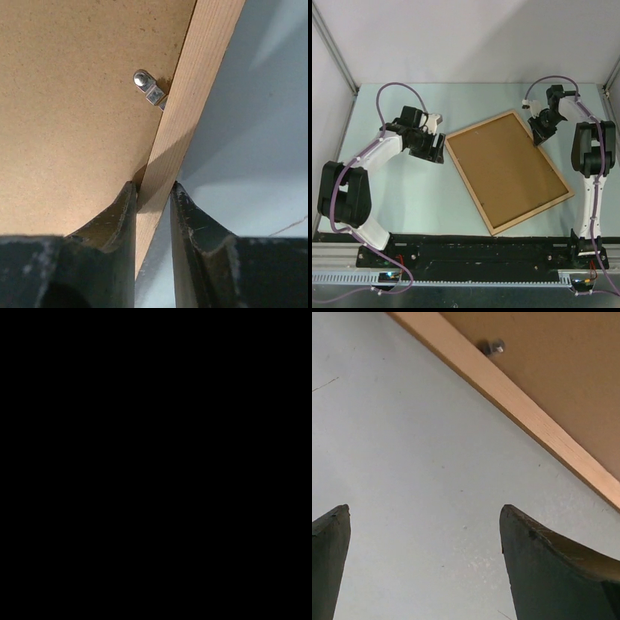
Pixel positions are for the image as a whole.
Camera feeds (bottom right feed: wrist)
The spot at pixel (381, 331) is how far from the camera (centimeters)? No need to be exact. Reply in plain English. The range from the camera to the spot at pixel (381, 331) is 18 centimeters.
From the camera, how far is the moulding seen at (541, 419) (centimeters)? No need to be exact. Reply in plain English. The depth of the moulding seen at (541, 419) is 23 centimeters.
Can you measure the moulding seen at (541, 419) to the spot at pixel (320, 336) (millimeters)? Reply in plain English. As the crow flies, the moulding seen at (541, 419) to the spot at pixel (320, 336) is 152 millimeters.
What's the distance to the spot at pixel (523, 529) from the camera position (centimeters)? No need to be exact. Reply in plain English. The distance between the lens and the spot at pixel (523, 529) is 12 centimeters.
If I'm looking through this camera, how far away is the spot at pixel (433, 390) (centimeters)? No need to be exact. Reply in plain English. From where the picture was taken, the spot at pixel (433, 390) is about 21 centimeters away.
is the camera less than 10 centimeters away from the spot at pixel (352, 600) no
